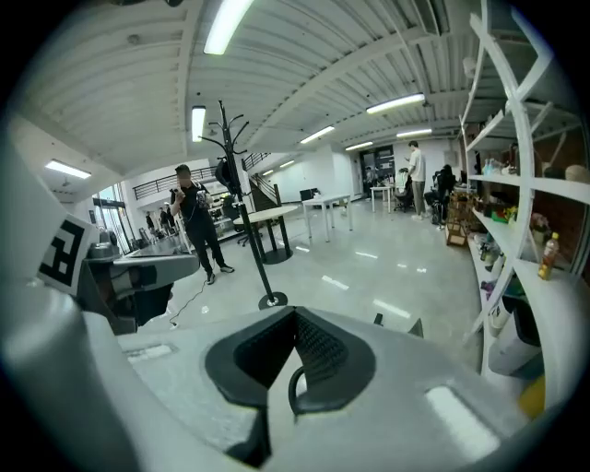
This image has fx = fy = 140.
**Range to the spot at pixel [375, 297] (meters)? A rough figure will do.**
I'd estimate 1.09 meters.

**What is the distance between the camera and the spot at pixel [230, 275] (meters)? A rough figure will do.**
Somewhere near 1.93 meters.

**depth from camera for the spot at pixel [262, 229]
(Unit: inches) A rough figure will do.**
Estimated at 168 inches.

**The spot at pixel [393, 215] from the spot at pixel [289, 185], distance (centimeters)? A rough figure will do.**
It's about 464 centimeters.

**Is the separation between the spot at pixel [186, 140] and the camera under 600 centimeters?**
yes

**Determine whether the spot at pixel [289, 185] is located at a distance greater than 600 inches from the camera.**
no

